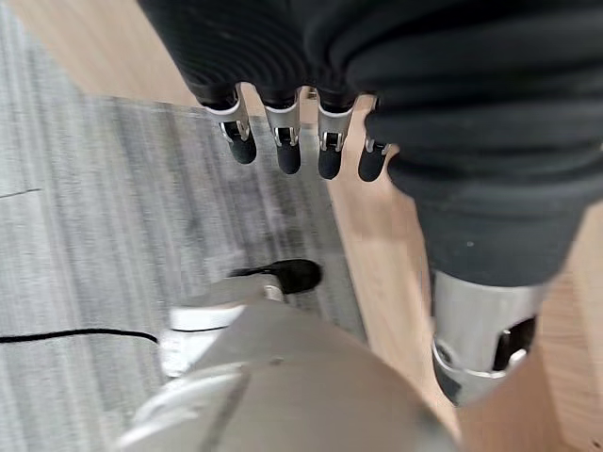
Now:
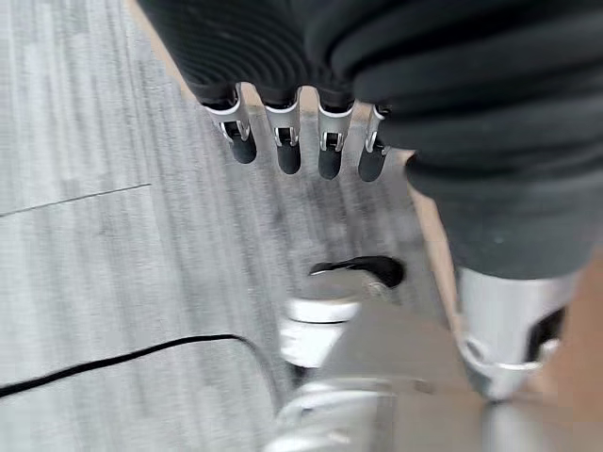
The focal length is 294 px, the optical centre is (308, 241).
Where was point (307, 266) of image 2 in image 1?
[223, 273]
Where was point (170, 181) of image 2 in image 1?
[63, 184]
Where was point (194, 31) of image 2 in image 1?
on the gripper
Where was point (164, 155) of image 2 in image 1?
[56, 156]
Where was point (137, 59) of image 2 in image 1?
[27, 49]
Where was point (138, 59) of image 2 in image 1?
[29, 49]
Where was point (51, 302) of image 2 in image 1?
out of view
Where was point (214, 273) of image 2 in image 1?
[118, 286]
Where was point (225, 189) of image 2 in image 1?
[130, 193]
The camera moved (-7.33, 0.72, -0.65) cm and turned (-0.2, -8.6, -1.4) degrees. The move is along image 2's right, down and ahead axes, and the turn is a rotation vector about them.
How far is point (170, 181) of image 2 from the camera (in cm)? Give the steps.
Match in image 1: (63, 184)
Lens distortion: small
Without the rotation = (63, 184) rotated by (0.2, 8.6, 1.4) degrees = (131, 184)
Parallax in x = 131 - 170 = -39 px
Pixels from centre = 131 - 308 = -177 px
Depth = (focal length * move right - pixels from centre * move ahead) / parallax = (294 * (-7.33) - (-177) * (-0.65)) / (-39) = (-2155.02 - 115.05) / (-39) = -2270.07 / (-39) = 58.2 cm
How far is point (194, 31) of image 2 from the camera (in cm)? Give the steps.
Match in image 1: it moves with the camera, so can't triangulate
Depth ~ 6.2 cm
